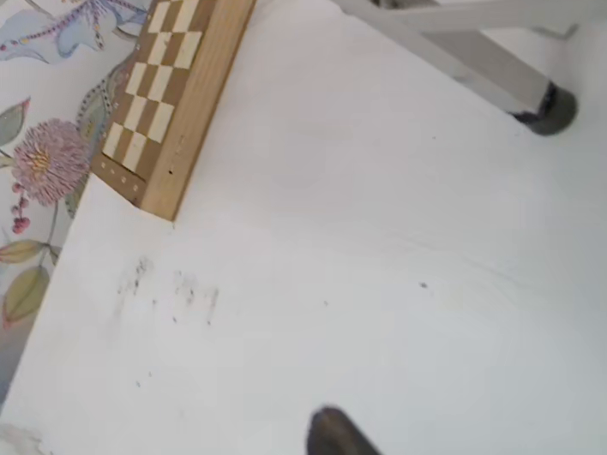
If I drew a straight line from the surface at (200,399) to the surface at (163,158), how long would it be?
A) 140 mm B) 76 mm
A
Report the depth value at the surface at (200,399).
A) 753 mm B) 1143 mm C) 327 mm D) 496 mm
C
what's the real distance the surface at (297,85) to the surface at (532,284)
A) 113 mm B) 228 mm C) 323 mm D) 161 mm
D
which one is more distant the surface at (33,28) or the surface at (163,158)
A) the surface at (33,28) B) the surface at (163,158)
A
What's the range from the camera to the surface at (297,85)?
A) 598 mm B) 332 mm
B
Work out how far the surface at (340,83) is from the camera's viewpoint.
A) 528 mm B) 306 mm
B
Estimate the distance from the camera to the surface at (537,199).
A) 349 mm B) 223 mm
B
Need depth of the surface at (532,284) from the camera.
A) 439 mm B) 1758 mm C) 219 mm D) 878 mm
C
